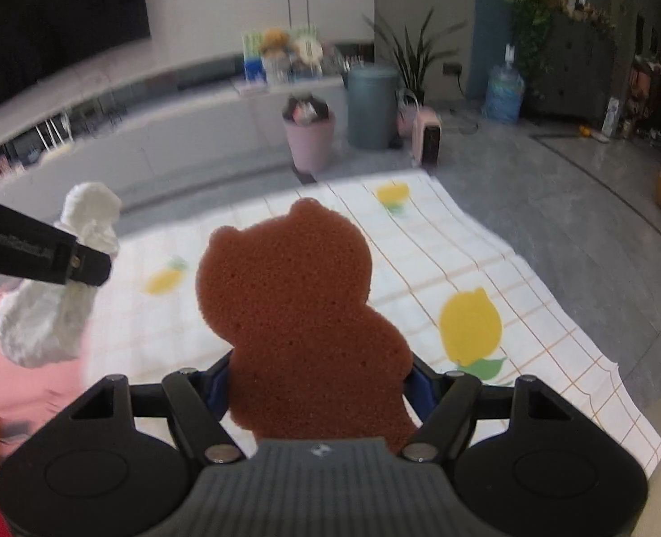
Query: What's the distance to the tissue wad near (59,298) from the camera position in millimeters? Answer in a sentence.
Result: Its depth is about 122 mm.
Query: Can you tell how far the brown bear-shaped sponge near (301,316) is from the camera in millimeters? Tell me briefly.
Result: About 110 mm.
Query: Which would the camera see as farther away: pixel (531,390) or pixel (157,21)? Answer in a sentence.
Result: Pixel (157,21), it's more distant.
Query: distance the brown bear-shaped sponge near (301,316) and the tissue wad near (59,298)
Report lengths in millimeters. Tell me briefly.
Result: Looks like 121 mm.
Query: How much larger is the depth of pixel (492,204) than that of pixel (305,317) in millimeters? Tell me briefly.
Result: Approximately 1074 mm.
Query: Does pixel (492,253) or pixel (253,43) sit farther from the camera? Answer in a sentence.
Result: I'd go with pixel (253,43).
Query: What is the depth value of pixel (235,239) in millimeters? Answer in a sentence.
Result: The camera is 118 mm from pixel (235,239).
